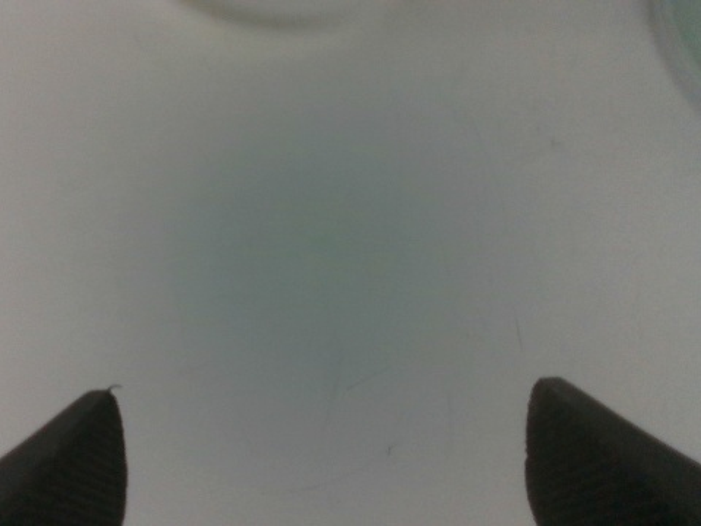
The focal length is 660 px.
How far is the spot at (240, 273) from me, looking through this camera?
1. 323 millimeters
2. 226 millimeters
1. 323 millimeters
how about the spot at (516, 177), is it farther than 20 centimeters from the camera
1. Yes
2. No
1. Yes
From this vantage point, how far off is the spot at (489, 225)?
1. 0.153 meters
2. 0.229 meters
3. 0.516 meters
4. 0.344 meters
4. 0.344 meters
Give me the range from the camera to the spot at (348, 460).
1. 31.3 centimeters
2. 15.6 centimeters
1. 31.3 centimeters
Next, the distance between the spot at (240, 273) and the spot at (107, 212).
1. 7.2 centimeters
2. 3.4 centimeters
1. 7.2 centimeters
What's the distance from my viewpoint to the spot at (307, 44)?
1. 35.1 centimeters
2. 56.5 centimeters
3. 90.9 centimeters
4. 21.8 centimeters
1. 35.1 centimeters
